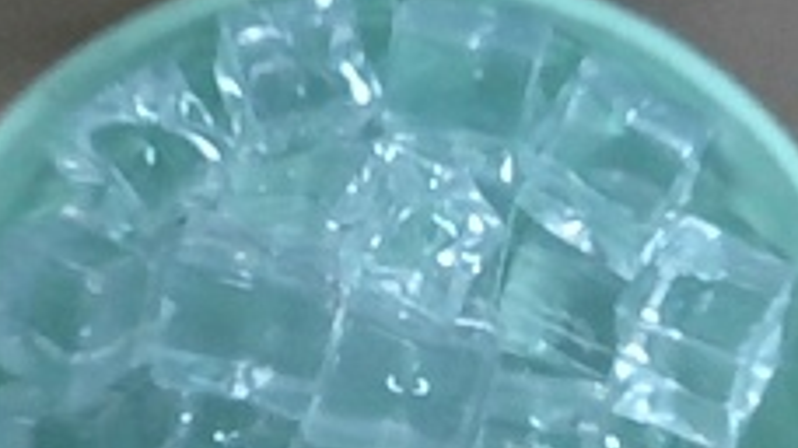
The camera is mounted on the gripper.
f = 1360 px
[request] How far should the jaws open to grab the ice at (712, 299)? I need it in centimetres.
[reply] I'd say 2.3 centimetres.
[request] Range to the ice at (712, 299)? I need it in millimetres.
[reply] It's 190 millimetres away.
